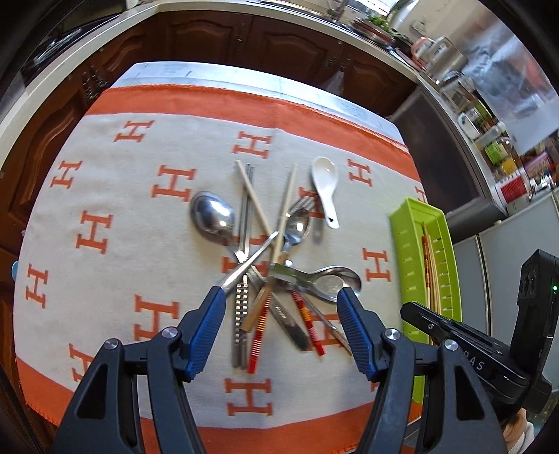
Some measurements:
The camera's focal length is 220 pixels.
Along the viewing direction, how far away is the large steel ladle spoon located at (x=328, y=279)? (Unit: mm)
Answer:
234 millimeters.
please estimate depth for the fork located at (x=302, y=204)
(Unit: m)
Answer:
0.260 meters.
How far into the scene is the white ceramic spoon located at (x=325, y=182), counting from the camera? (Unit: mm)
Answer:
278 millimeters.
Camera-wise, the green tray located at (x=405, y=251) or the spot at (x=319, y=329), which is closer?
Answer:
The spot at (x=319, y=329).
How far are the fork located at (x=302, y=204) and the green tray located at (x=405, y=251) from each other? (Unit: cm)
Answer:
16.3 centimeters.
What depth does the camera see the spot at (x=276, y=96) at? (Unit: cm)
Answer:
33.6 centimeters.
